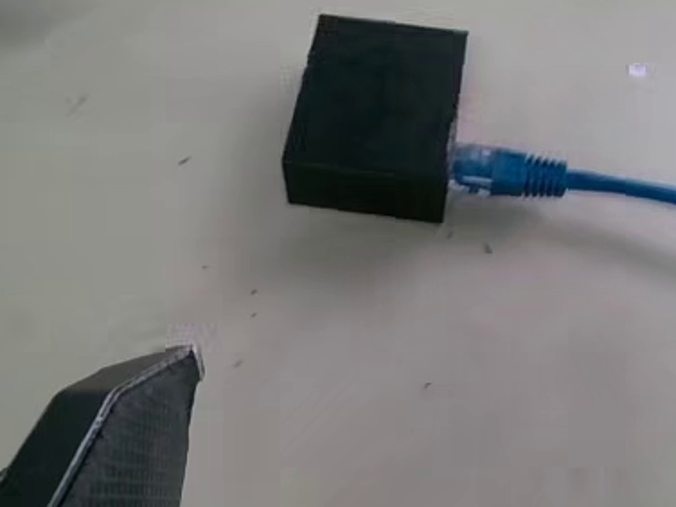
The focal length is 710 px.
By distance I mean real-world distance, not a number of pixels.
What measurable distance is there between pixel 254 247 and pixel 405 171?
0.045m

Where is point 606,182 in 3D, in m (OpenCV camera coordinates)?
(0.074, -0.020, 0.195)

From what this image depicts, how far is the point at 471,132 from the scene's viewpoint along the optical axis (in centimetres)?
21.4

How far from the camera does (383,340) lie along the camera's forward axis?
0.179 m

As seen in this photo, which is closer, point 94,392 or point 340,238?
point 94,392

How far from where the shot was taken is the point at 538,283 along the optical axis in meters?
0.185

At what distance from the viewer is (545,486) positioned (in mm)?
142

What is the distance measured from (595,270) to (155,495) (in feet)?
0.457

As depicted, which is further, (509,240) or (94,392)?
(509,240)

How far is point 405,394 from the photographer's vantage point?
168mm

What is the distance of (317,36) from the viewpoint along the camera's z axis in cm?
21.0

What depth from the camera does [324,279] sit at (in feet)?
0.623

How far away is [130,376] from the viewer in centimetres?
8.0

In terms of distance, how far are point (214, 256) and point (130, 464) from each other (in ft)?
0.395

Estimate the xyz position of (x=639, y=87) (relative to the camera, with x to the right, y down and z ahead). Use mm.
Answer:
(94, -52, 220)

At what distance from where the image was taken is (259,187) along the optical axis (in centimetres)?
20.7

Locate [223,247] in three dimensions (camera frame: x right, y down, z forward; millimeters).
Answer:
(-30, -1, 195)

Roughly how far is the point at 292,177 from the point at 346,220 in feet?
0.064

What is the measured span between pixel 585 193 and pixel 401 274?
58mm

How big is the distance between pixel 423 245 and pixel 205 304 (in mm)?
60

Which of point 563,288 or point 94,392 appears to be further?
point 563,288
